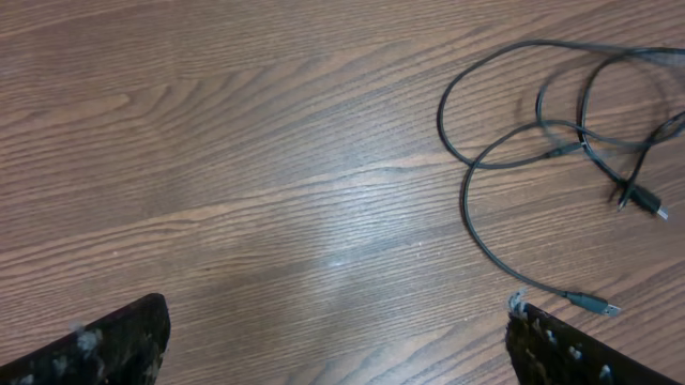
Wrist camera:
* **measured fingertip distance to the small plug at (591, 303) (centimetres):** 33.6
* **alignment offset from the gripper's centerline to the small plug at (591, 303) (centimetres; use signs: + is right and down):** 23.4, 16.4
